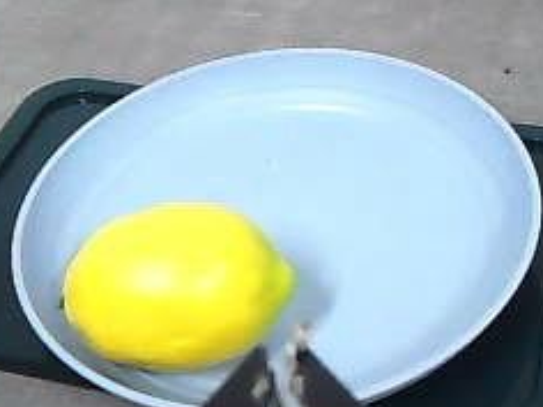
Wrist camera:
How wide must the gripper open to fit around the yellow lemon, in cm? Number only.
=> 7.8
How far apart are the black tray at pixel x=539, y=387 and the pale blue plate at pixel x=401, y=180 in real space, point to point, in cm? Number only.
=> 10.8
